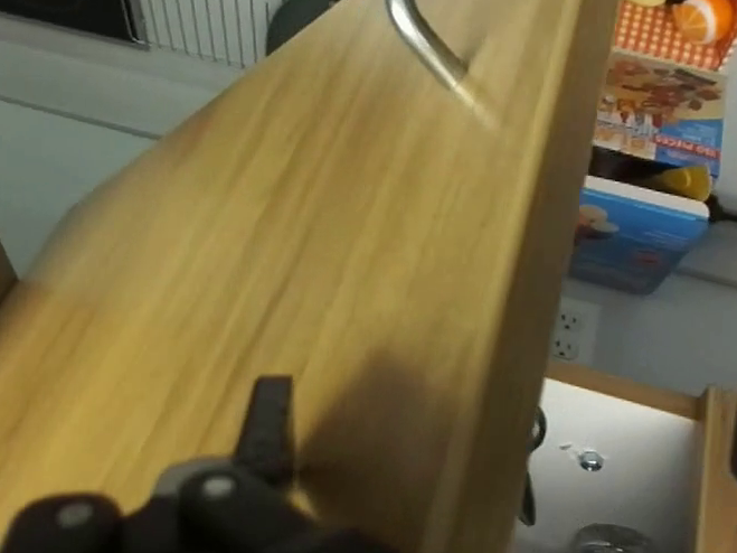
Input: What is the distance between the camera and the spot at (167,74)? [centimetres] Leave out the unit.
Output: 106.7
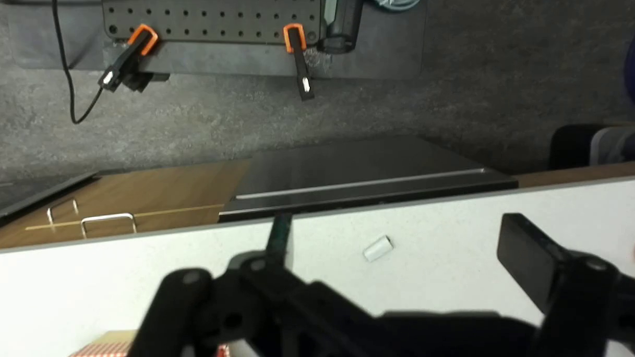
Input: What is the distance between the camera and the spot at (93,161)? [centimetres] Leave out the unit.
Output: 161.8
